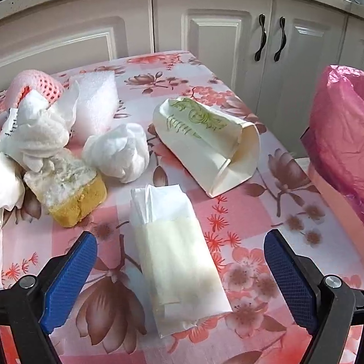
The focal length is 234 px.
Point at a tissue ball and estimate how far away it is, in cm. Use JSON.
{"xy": [119, 153], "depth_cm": 16.5}
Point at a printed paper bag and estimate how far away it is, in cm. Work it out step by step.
Pixel: (206, 142)
Opposite edges: (177, 97), (247, 179)
Apparent size = sqrt((247 - 177)^2 + (179 - 97)^2) = 108 px
True size: about 9.7 cm
Depth = focal length * true size / apparent size = 234 * 9.7 / 108 = 21.0 cm
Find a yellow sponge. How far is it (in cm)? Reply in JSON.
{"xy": [73, 191], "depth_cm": 15.6}
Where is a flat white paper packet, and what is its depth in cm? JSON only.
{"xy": [175, 256], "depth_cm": 12.9}
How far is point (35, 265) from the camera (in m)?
0.14
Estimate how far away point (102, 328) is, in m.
0.12
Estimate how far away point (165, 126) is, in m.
0.21
